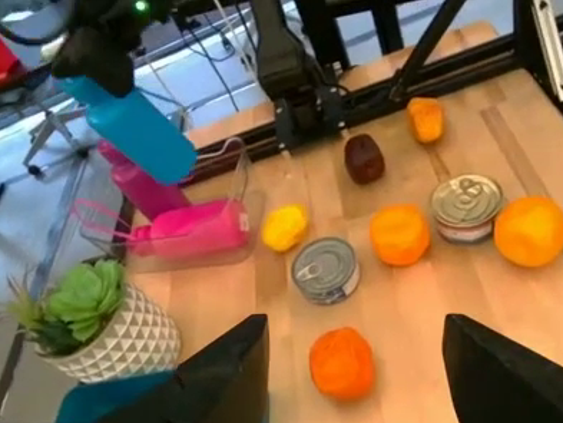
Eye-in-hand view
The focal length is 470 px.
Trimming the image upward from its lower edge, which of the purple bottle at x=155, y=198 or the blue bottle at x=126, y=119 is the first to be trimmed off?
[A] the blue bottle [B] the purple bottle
B
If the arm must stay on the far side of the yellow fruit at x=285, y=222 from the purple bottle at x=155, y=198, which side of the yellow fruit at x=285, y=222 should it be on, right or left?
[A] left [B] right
B
